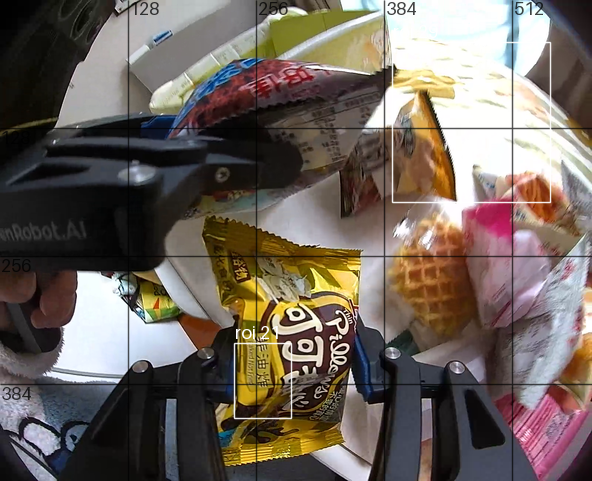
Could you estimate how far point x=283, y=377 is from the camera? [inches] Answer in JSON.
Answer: {"estimate_in": 2.7}
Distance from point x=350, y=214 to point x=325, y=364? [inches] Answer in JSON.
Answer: {"estimate_in": 4.4}
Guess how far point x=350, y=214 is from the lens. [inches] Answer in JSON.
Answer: {"estimate_in": 6.3}
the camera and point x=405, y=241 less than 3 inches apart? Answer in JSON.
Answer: {"estimate": false}
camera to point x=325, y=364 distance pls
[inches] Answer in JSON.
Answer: {"estimate_in": 3.0}
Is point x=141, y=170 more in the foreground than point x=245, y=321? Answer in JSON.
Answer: {"estimate": true}
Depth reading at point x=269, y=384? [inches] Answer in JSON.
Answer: {"estimate_in": 2.7}
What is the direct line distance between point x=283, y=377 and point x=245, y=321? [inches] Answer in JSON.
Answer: {"estimate_in": 0.9}
